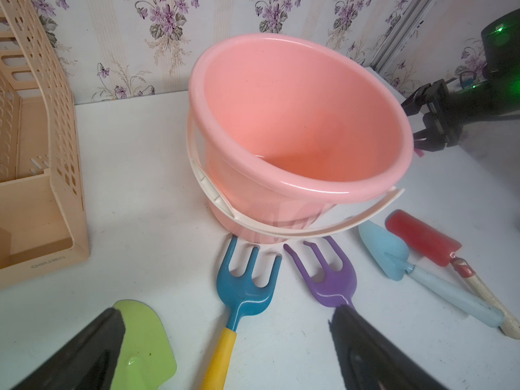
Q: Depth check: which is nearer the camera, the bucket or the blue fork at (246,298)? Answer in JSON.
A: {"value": "blue fork"}
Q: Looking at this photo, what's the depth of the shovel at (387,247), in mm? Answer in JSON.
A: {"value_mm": 343}
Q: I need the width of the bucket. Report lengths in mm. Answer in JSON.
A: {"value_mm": 221}
